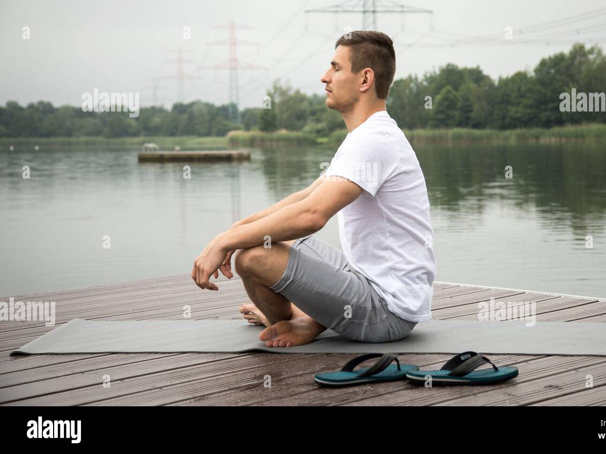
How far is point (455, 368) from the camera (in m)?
2.428
